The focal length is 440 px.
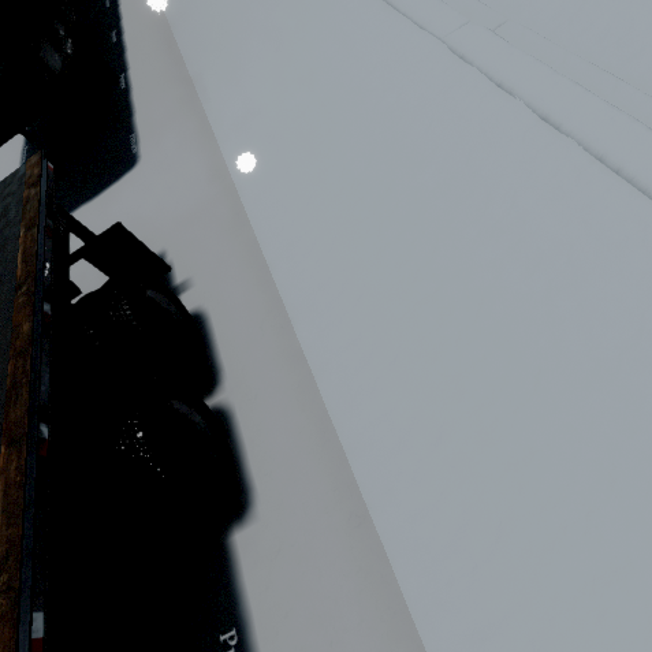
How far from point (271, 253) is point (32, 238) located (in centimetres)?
186

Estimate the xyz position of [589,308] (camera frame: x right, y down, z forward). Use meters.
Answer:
(1.59, -0.10, 2.61)

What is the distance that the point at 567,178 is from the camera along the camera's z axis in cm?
315

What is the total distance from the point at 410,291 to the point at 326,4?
4.86 m

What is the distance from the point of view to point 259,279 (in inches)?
184

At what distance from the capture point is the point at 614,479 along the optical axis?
2.11 metres

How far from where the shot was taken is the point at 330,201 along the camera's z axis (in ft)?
13.4

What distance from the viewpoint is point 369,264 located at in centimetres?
351

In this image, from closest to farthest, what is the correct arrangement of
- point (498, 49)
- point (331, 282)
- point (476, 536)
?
point (476, 536)
point (331, 282)
point (498, 49)

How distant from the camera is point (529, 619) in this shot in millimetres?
1941

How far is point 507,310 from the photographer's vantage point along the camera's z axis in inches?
111

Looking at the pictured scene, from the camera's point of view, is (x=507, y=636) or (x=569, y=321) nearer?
(x=507, y=636)

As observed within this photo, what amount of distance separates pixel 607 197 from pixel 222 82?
17.0ft

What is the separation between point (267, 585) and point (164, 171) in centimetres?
583

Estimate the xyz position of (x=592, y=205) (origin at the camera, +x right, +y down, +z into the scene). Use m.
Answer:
(1.79, -0.79, 2.96)

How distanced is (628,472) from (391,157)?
309 cm

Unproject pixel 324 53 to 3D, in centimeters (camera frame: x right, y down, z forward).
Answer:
(0, -314, 546)

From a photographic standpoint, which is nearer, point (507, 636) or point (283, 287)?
point (507, 636)

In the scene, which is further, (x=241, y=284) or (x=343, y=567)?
(x=241, y=284)

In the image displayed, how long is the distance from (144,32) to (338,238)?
9278 mm

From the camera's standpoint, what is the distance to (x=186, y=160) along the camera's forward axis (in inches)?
260

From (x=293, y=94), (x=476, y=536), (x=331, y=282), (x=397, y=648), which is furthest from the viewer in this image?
(x=293, y=94)

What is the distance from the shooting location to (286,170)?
461 centimetres
